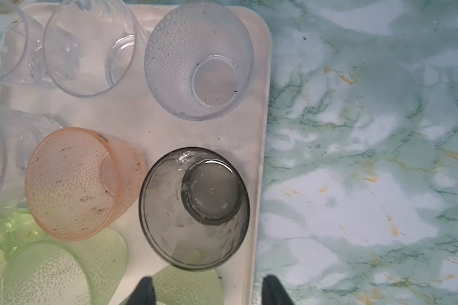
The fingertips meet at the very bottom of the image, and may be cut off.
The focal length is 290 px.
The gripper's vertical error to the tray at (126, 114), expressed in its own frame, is 3.3 cm down.
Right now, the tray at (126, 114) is 21.3 cm from the gripper tips.
